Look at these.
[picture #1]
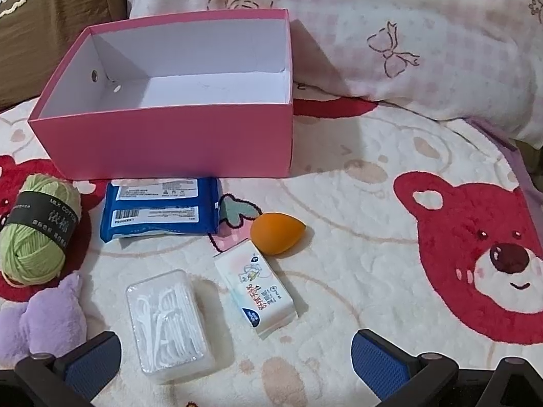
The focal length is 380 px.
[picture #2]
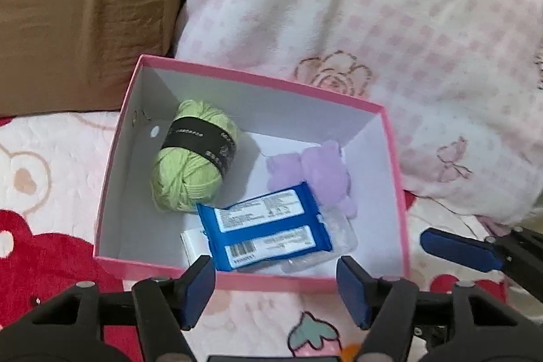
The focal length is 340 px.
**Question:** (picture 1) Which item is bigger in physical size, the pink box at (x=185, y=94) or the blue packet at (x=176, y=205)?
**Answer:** the pink box

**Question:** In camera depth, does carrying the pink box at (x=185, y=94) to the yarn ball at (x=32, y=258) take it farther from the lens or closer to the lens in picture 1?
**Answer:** closer

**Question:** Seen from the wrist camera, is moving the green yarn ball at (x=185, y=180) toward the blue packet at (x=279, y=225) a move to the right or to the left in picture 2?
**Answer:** right

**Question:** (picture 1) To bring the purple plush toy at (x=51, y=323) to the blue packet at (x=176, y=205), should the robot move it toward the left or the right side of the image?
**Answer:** right

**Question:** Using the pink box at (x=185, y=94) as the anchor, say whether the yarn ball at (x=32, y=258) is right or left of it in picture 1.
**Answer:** left

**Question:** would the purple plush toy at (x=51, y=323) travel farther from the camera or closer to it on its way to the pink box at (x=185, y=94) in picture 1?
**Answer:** farther

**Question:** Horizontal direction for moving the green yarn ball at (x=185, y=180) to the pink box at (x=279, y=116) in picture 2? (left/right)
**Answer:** right

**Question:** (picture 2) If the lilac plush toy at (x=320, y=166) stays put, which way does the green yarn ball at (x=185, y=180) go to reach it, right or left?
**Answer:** right

